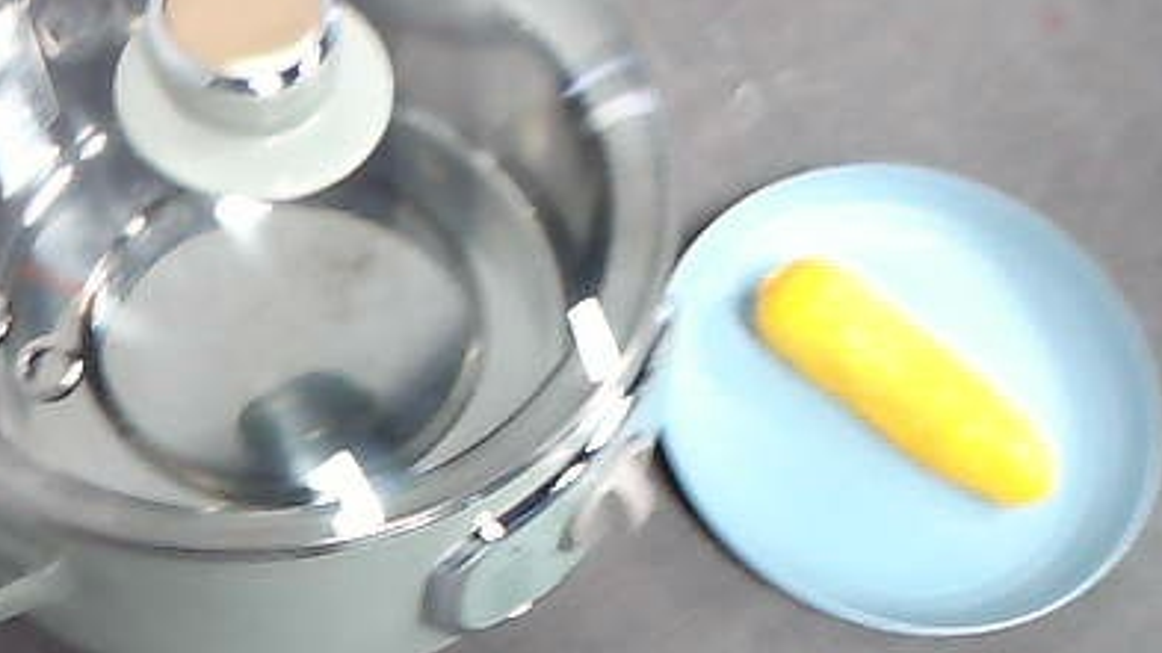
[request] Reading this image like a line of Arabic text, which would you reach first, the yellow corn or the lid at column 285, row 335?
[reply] the yellow corn
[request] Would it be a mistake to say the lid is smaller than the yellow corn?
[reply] yes
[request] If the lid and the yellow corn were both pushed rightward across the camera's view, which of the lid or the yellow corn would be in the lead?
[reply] the yellow corn
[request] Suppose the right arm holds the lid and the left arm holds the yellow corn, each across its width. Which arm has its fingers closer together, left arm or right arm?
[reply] left arm
